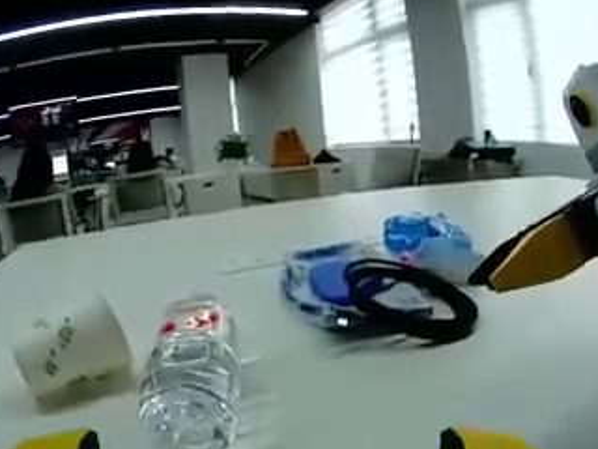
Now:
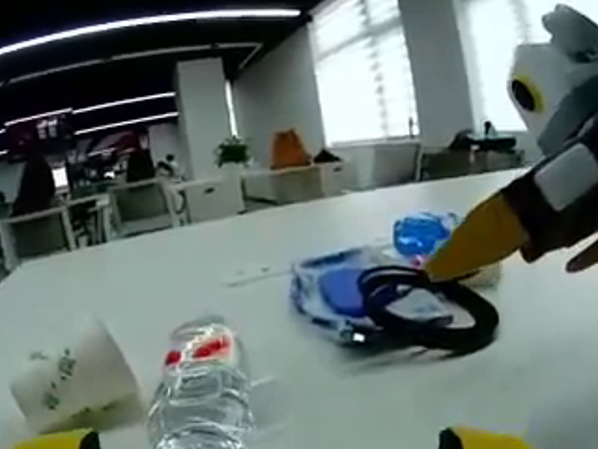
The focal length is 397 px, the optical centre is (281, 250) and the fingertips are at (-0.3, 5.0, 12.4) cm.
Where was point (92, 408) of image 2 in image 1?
[87, 377]
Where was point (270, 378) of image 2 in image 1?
[258, 357]
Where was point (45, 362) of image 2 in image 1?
[47, 329]
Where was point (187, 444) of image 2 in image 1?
[175, 400]
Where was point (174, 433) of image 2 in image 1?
[165, 389]
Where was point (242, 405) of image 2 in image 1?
[229, 374]
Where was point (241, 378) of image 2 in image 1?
[230, 353]
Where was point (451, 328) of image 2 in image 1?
[432, 319]
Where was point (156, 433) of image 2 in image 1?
[147, 395]
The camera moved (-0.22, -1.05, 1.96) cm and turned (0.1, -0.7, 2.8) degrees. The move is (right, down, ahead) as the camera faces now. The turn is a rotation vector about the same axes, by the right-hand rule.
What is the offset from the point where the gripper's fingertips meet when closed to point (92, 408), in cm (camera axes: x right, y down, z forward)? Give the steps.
Same point in image 1: (87, 377)
Lens distortion: too large to triangulate
Estimated depth ~ 23.9 cm
Right of the camera ~ -13.2 cm
Down from the camera ~ 11.1 cm
Offset = (right, down, depth) - fingertips = (-13.2, 11.1, 23.9) - (-0.3, 5.0, 12.4) = (-12.9, 6.1, 11.5) cm
Is that point where the fingertips would close? no
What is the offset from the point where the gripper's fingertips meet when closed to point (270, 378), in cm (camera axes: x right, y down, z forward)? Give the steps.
Same point in image 1: (258, 357)
Lens distortion: too large to triangulate
Estimated depth ~ 29.5 cm
Right of the camera ~ -0.9 cm
Down from the camera ~ 9.9 cm
Offset = (right, down, depth) - fingertips = (-0.9, 9.9, 29.5) - (-0.3, 5.0, 12.4) = (-0.6, 4.9, 17.1) cm
Is that point where the fingertips would close? no
